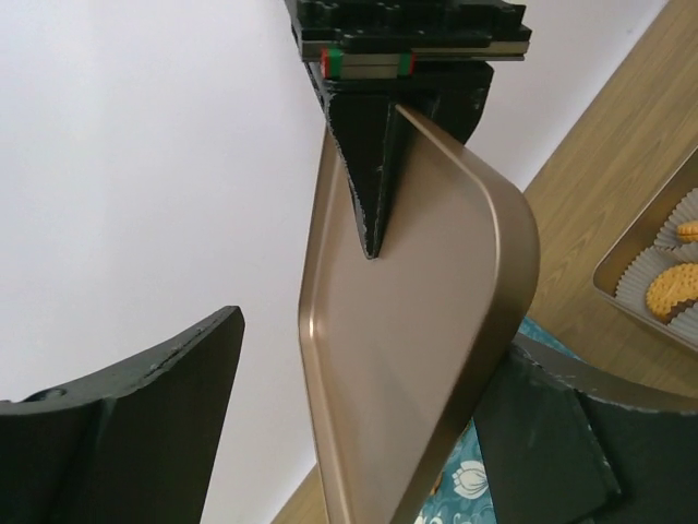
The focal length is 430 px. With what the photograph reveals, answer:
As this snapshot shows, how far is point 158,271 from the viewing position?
60.2 centimetres

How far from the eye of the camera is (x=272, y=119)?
0.572 metres

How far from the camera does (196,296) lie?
62.0cm

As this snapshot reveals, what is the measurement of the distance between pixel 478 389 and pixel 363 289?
117 mm

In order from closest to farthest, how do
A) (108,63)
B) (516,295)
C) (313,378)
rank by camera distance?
(516,295) < (313,378) < (108,63)

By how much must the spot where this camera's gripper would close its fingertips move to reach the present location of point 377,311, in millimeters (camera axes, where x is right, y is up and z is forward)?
(14, -4, 51)

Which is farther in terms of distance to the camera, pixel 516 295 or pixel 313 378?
pixel 313 378

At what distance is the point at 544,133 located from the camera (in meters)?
0.634

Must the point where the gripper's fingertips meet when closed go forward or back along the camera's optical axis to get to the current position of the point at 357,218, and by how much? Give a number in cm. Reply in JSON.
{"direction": "forward", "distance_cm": 5.0}

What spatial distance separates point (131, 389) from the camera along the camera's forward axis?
0.078 metres

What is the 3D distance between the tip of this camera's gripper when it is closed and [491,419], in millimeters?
58

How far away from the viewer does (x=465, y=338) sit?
0.389 ft

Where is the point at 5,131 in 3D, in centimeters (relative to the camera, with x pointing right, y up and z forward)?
(-42.8, 16.5, 52.1)

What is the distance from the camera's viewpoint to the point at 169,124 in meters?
0.554

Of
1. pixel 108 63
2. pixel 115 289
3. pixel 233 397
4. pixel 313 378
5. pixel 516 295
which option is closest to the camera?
pixel 516 295

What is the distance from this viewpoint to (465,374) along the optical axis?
0.108m

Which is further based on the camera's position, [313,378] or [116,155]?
[116,155]

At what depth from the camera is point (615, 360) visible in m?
0.354

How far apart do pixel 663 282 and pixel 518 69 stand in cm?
39.7

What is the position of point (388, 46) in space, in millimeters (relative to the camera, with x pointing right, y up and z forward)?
(12, 72, 140)

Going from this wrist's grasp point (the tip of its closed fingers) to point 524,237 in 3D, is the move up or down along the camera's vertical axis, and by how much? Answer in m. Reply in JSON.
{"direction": "up", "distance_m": 0.024}

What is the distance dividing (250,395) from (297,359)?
9.5cm

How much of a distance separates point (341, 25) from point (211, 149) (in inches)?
18.67

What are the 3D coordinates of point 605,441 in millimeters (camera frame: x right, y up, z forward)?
(38, -26, 63)

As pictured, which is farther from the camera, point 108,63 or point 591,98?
point 591,98

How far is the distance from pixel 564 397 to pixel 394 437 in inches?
4.07

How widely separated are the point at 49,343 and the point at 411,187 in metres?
0.650
